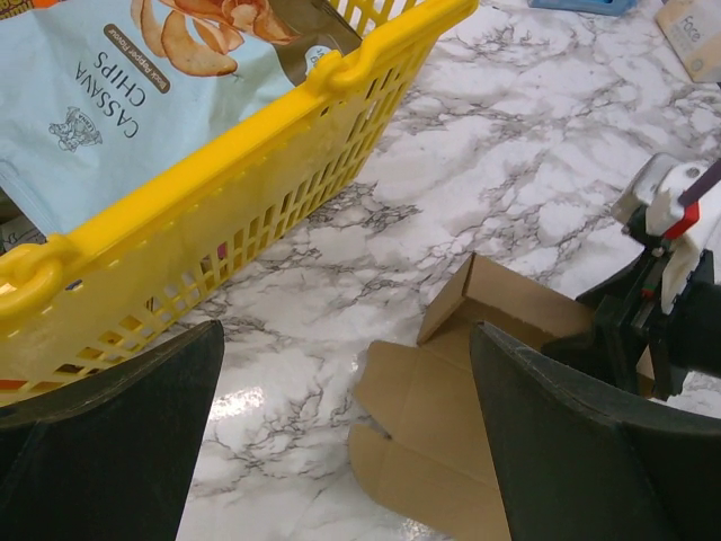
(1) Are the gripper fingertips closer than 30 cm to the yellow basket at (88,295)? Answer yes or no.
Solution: Yes.
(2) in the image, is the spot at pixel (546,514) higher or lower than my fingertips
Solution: The spot at pixel (546,514) is lower in the image.
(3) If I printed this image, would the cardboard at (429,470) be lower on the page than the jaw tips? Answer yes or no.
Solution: Yes.
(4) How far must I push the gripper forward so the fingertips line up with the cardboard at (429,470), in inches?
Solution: About 1.3 in, forward only.
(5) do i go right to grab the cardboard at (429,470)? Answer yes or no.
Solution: Yes.
